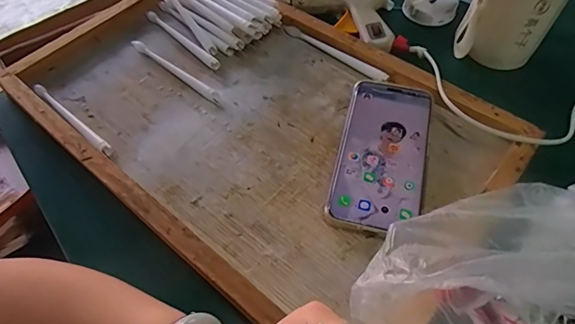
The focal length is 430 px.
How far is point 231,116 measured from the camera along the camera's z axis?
0.44m

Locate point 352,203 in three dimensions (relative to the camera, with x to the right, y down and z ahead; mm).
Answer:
(54, 35, 363)

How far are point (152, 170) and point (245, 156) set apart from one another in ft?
0.30

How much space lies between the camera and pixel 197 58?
0.48m

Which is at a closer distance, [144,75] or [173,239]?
[173,239]

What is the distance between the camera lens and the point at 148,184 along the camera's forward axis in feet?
1.29

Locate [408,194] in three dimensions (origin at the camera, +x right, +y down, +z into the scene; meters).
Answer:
(0.103, 0.027, 0.368)

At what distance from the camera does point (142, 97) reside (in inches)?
17.96

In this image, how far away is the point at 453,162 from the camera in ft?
1.33

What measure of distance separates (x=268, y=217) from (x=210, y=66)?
0.658 feet

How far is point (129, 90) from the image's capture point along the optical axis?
461mm

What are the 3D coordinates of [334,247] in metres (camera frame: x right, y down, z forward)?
(0.038, 0.070, 0.354)

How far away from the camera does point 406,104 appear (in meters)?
0.42

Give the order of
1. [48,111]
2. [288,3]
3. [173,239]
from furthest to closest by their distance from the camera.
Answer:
[288,3] → [48,111] → [173,239]

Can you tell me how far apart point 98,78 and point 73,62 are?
0.136ft

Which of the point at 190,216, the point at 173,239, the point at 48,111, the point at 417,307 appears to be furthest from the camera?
the point at 48,111

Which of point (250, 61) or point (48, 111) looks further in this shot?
point (250, 61)

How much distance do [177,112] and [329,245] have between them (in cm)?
21.0

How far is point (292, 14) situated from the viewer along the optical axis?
512 mm

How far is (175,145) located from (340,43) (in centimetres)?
21.8

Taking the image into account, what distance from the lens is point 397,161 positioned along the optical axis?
38.5cm

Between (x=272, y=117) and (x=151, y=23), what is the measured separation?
220 millimetres
